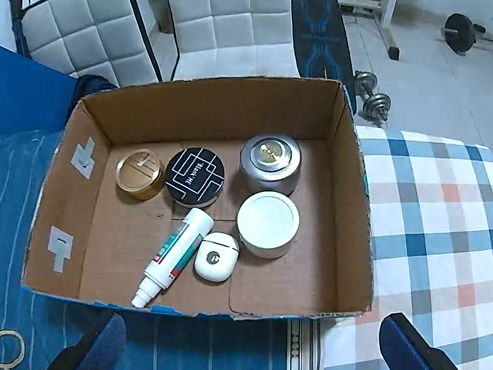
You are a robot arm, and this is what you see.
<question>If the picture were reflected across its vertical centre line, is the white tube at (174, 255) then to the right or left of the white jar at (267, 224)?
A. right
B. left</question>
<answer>A.</answer>
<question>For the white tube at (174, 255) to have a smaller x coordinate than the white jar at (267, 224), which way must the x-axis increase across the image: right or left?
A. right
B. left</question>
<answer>A.</answer>
